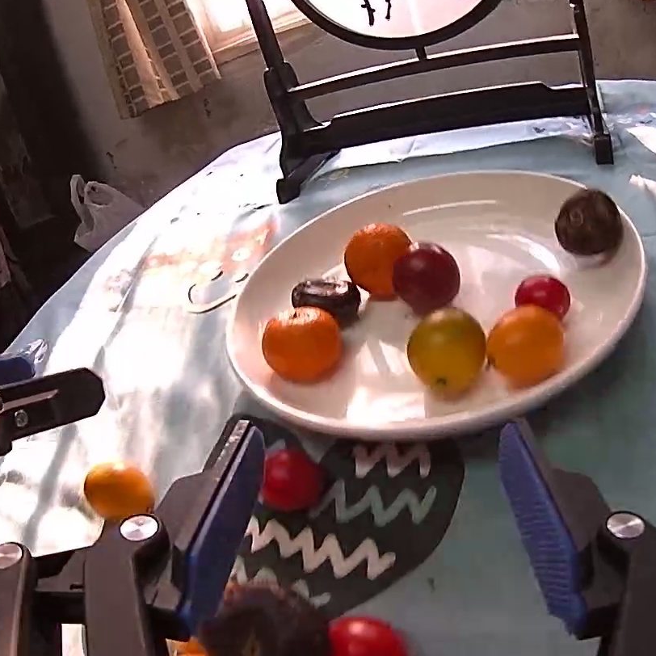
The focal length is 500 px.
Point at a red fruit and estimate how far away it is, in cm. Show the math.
Position in the image: (542, 289)
Opposite edges: (517, 286), (570, 302)
Span in pixels = √((570 − 517)² + (302 − 286)²) = 55 px
Actual span ≈ 3.0 cm
Depth = focal length × actual span ÷ span in pixels = 500 × 3.0 ÷ 55 = 27.3 cm
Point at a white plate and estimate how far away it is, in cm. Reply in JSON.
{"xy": [493, 220], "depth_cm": 36.3}
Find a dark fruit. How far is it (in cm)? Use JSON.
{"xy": [586, 227], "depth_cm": 28.4}
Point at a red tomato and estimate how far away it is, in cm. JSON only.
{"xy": [367, 653], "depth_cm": 13.7}
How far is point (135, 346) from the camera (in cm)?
37.8
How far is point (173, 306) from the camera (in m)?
0.411
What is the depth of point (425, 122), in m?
0.521
